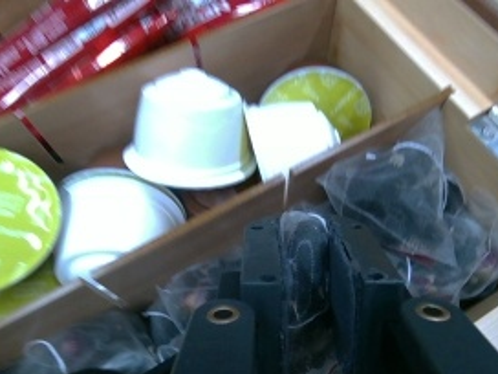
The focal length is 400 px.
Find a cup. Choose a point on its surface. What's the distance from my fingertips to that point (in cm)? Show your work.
Where the fingertips would meet: pixel (300, 243), depth ≈ 11.2 cm
Cup: pixel (189, 153), depth ≈ 14.3 cm
Ahead = object depth - fingertip depth = 14.3 - 11.2 = 3.1 cm
Right of the fingertips ≈ -3.7 cm
Down from the fingertips ≈ -3.0 cm
Straight-line distance = √(ahead² + right² + down²) = √(3.1² + (-3.7)² + (-3.0)²) = 5.7 cm
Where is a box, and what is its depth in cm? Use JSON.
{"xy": [427, 55], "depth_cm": 15.1}
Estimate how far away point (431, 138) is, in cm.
13.8
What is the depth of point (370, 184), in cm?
13.0
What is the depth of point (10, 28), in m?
0.178
